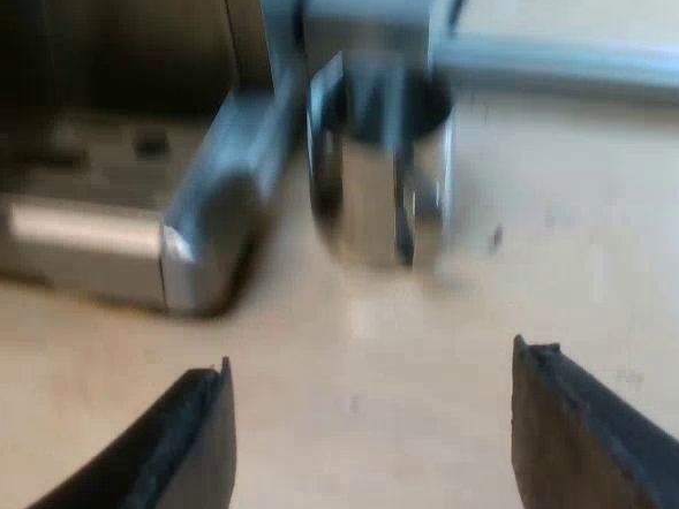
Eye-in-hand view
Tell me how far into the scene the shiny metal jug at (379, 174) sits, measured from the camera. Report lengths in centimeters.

31.8cm

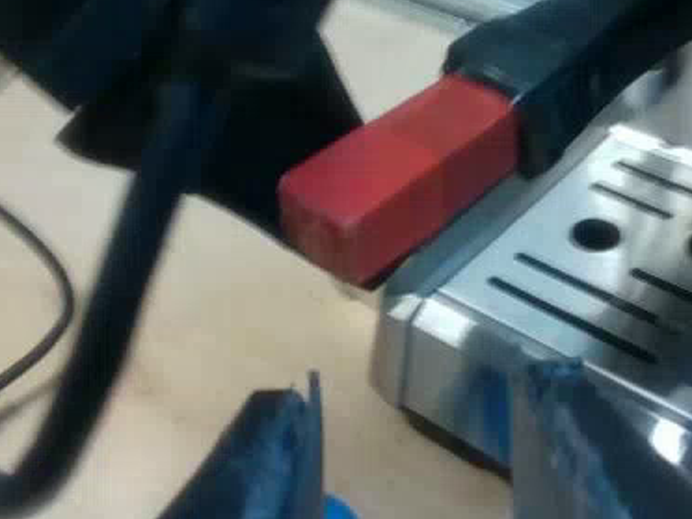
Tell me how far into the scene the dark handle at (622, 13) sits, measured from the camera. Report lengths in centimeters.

26.3cm

